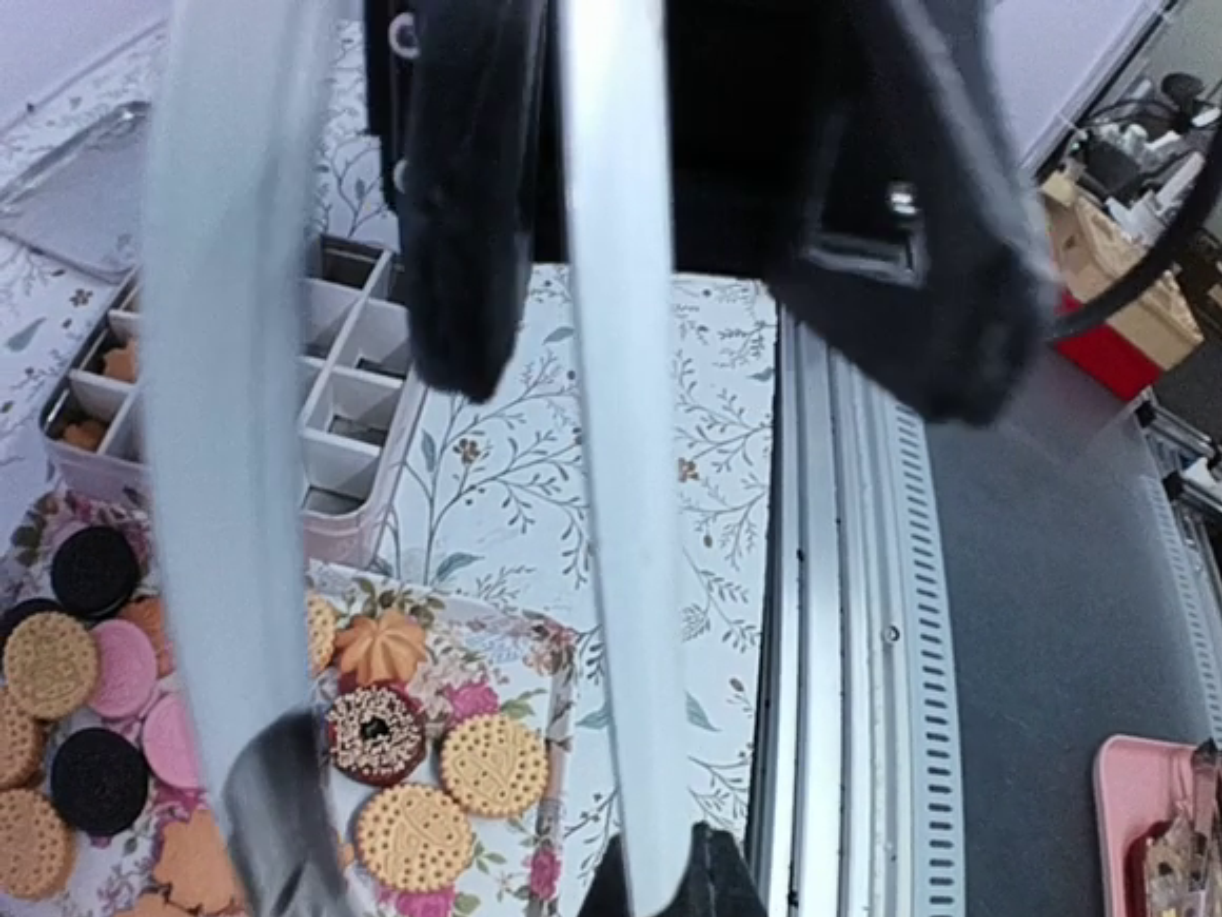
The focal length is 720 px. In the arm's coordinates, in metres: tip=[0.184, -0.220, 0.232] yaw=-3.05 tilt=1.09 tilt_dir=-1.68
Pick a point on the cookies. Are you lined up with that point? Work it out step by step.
Cookies: pixel (411, 833)
Spot straight below the gripper: (483, 903)
Gap right in the picture ≈ -0.034 m
Gap up in the picture ≈ 0.026 m
Picture right, in the arm's axes = (cos(yaw), sin(yaw)) = (cos(-3.05), sin(-3.05)) = (-0.996, -0.091)
Picture up, in the arm's axes = (-sin(yaw), cos(yaw)) = (0.091, -0.996)
Move = gap right × picture right + gap up × picture up = -0.034 × (-0.996, -0.091) + 0.026 × (0.091, -0.996) = (0.036, -0.023) m
Goal = tip + move = (0.184, -0.220) + (0.036, -0.023) = (0.220, -0.243) m
Distance to move = √(0.036² + (-0.023)²) = 0.043 m
Lined up (within 0.02 m)? 0.043 ≥ 0.02, so no
